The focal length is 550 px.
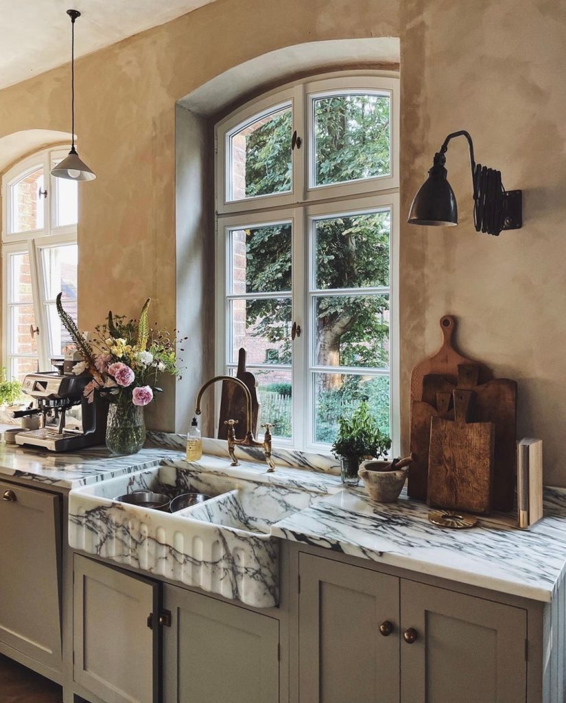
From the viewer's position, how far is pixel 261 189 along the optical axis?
8.64 feet

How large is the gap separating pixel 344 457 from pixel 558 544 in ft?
2.44

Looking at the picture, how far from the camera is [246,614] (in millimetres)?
1613

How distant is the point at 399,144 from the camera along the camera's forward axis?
2.06 meters

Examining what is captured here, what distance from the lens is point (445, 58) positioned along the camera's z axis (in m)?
1.88

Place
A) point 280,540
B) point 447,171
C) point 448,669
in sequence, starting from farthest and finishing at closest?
point 447,171, point 280,540, point 448,669

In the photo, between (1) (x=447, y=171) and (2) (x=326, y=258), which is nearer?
(1) (x=447, y=171)

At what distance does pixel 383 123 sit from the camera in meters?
2.27

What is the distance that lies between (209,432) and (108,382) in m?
0.60

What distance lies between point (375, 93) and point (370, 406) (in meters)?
1.31

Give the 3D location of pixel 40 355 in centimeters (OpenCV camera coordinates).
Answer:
(-162, 3, 365)

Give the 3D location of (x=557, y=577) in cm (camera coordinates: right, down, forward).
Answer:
(62, 51, 123)

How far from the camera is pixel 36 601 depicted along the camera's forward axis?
2.21m

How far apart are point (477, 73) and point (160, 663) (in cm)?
223

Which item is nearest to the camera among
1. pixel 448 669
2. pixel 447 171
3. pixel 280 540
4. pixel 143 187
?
pixel 448 669

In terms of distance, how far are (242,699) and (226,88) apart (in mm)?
2473

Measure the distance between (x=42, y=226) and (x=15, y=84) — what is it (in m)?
0.85

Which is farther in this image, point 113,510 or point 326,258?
point 326,258

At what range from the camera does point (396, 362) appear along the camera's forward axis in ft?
7.30

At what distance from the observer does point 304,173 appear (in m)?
2.45

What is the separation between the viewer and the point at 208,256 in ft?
9.12

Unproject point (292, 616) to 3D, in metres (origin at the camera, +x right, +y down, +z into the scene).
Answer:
(0.03, 0.74, 1.53)

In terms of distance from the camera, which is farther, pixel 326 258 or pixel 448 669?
pixel 326 258
